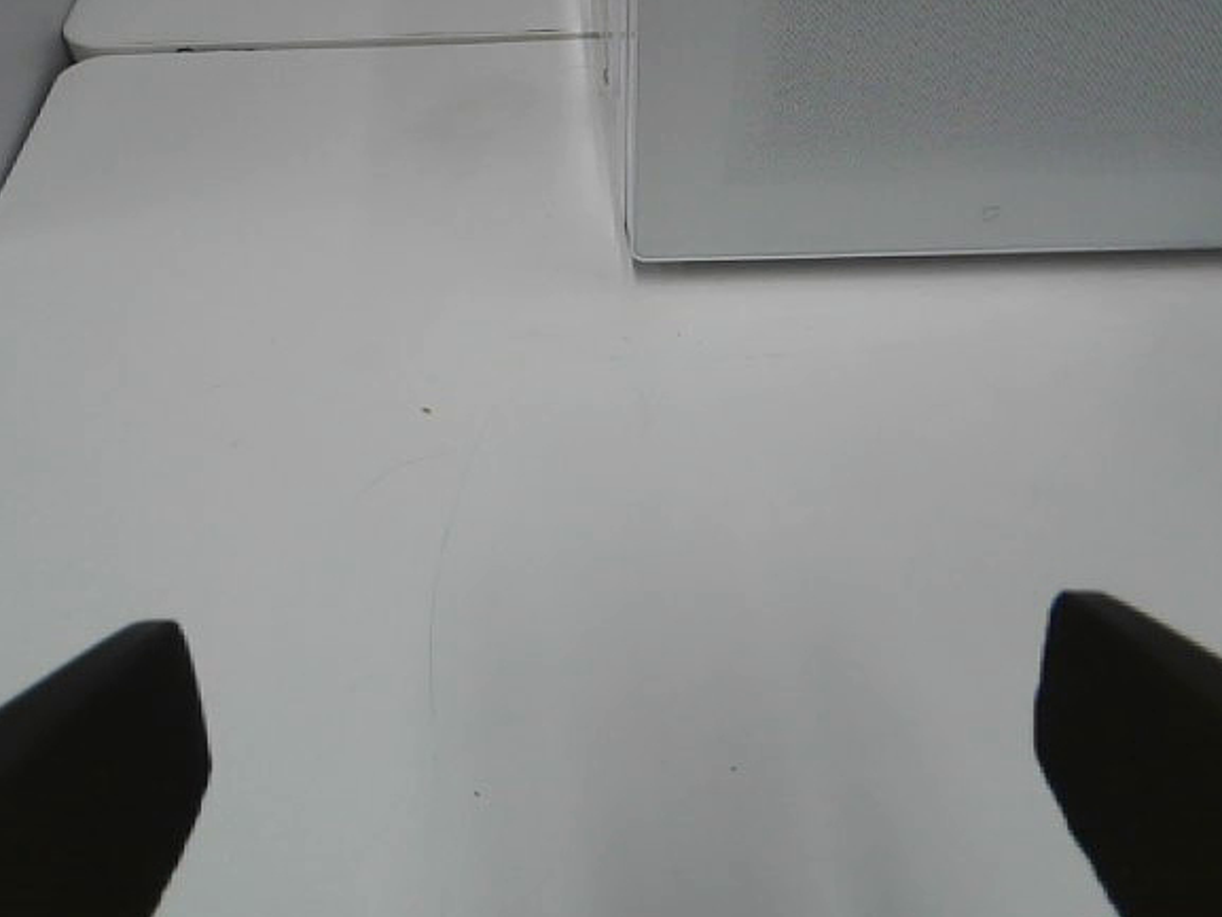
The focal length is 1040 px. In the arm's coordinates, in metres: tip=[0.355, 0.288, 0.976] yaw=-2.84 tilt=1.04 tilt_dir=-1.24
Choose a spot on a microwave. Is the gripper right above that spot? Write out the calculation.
Microwave: pixel (793, 117)
Where the gripper would land: below the image
Offset right in the image ≈ 0.074 m
Offset up in the image ≈ 0.351 m
Image right, in the arm's axes = (cos(yaw), sin(yaw)) = (cos(-2.84), sin(-2.84)) = (-0.955, -0.297)
Image up, in the arm's axes = (-sin(yaw), cos(yaw)) = (0.297, -0.955)
Move = offset right × image right + offset up × image up = 0.074 × (-0.955, -0.297) + 0.351 × (0.297, -0.955) = (0.034, -0.357) m
New position = tip + move = (0.355, 0.288) + (0.034, -0.357) = (0.389, -0.069) m
Distance to move = √(0.034² + (-0.357)²) = 0.359 m
Lined up (within 0.02 m)? 0.359 ≥ 0.02, so no
